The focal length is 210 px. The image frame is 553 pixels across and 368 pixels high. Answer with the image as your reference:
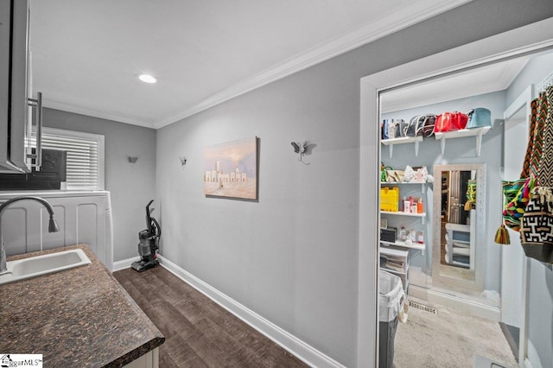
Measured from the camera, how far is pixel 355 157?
1487 mm

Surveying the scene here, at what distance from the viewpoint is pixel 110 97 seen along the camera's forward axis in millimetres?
2658

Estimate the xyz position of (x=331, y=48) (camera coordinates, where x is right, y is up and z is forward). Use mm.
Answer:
(402, 990, 1568)

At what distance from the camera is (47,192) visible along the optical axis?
1.83 metres

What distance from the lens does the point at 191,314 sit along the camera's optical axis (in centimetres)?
232

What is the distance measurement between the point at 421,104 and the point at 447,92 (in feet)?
0.92

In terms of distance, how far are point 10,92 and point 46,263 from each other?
1969 mm

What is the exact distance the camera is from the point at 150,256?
3.45 m

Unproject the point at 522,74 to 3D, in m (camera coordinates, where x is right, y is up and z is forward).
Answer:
(2.19, 0.97, 1.91)

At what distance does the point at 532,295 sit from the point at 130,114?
193 inches

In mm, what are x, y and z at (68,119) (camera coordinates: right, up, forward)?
(-2879, 892, 2967)

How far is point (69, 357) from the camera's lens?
2.39 feet

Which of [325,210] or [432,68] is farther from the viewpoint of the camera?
[325,210]

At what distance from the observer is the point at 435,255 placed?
273 cm

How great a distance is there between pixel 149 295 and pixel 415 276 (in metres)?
3.43

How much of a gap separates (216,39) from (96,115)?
2.75 m

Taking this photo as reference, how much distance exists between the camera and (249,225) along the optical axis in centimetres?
222

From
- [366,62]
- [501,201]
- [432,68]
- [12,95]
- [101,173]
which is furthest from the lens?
[101,173]

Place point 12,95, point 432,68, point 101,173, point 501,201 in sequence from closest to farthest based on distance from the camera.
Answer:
point 12,95 → point 432,68 → point 501,201 → point 101,173

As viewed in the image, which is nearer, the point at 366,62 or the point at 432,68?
the point at 432,68

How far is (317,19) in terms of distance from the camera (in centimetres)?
135

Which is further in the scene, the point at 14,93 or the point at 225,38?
the point at 225,38

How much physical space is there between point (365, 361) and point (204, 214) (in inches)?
86.7
